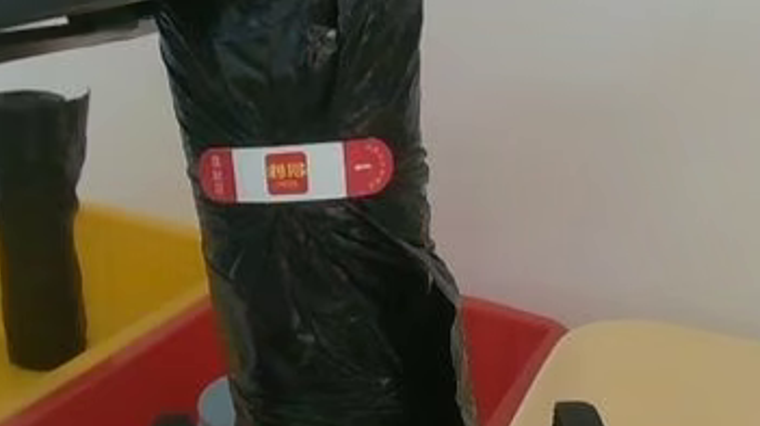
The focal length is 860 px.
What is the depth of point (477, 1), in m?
0.439
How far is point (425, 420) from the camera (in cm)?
16.2
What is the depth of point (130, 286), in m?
0.542
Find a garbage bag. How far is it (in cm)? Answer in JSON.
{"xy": [293, 68], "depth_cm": 13.8}
